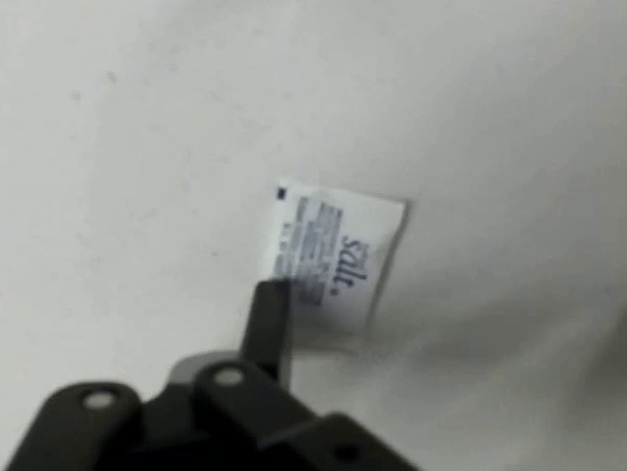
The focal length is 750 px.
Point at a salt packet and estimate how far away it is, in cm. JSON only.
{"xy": [343, 232], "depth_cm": 15.5}
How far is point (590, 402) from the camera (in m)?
0.176
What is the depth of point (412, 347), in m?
0.168
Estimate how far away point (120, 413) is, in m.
0.107
